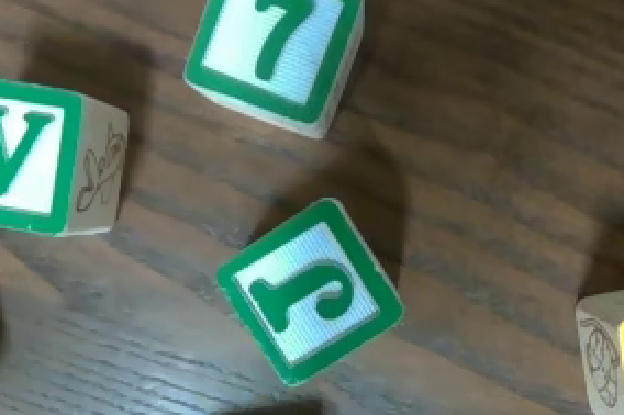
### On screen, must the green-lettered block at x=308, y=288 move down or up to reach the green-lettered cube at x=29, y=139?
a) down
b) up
b

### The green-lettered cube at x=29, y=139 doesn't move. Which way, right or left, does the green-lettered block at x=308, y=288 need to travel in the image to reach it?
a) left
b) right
a

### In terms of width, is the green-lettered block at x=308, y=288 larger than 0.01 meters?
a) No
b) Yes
b

